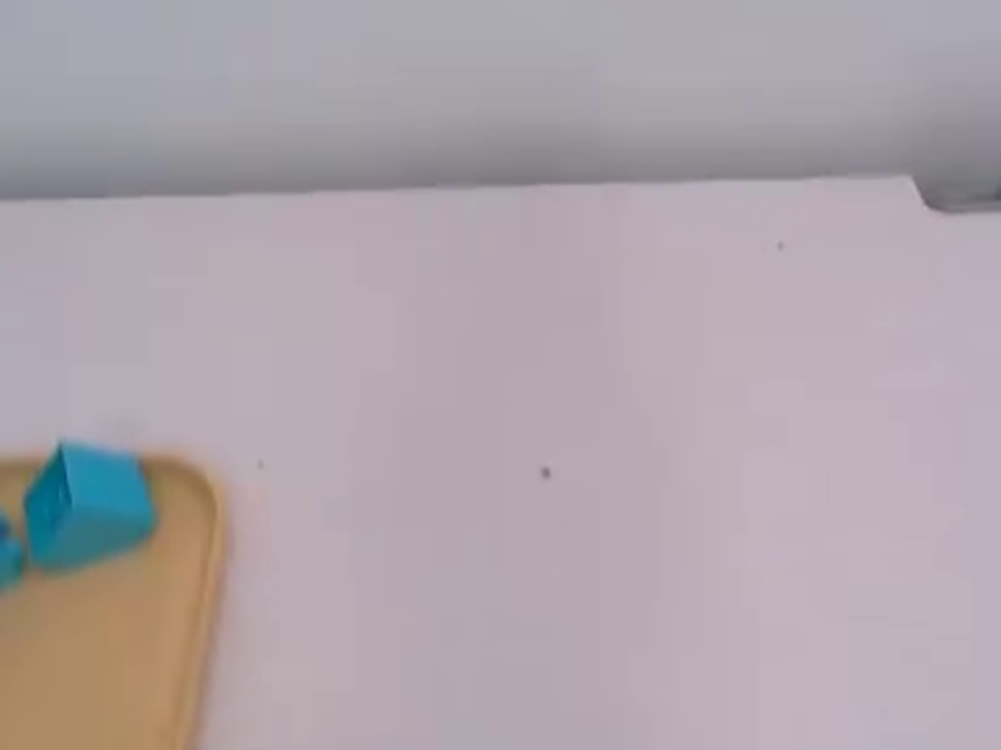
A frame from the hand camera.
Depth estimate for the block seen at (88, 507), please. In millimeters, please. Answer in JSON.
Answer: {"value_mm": 342}
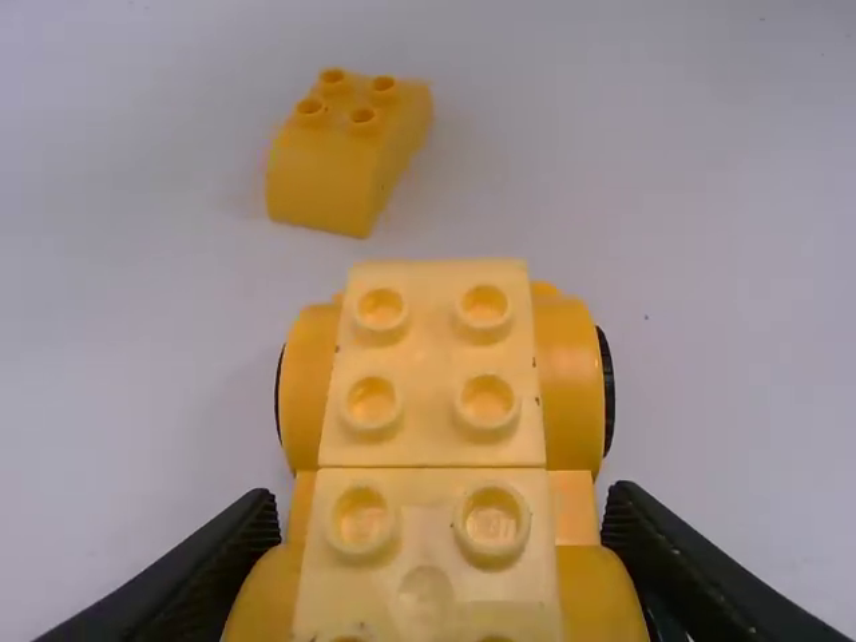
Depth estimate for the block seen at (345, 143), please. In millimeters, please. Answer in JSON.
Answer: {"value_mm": 143}
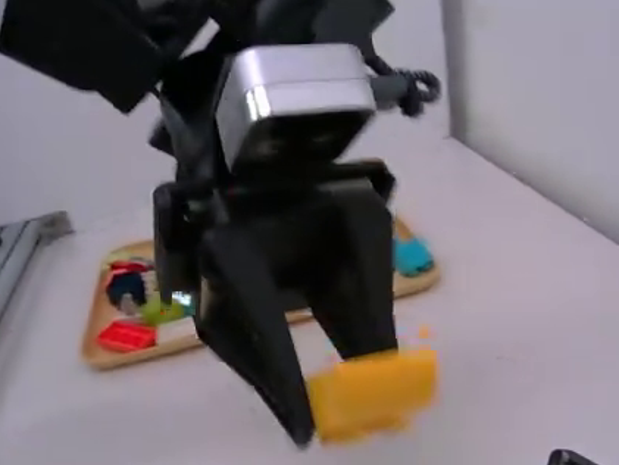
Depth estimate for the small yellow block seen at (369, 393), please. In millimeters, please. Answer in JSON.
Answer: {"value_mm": 164}
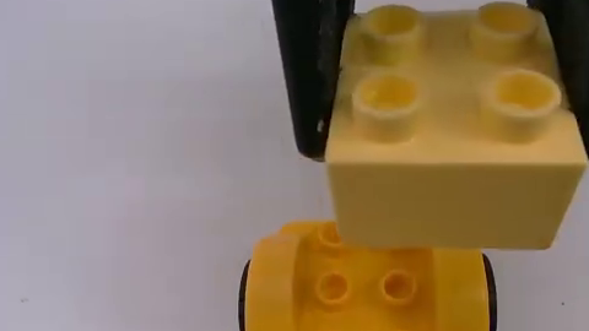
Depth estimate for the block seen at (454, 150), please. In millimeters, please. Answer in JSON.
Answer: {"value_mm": 60}
